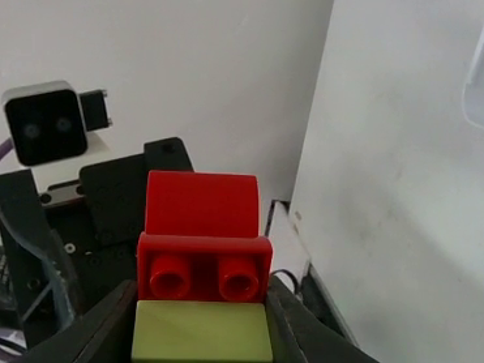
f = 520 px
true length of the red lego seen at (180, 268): 3.2 centimetres
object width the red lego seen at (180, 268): 1.6 centimetres
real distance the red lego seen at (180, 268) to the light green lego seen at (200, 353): 2.2 centimetres
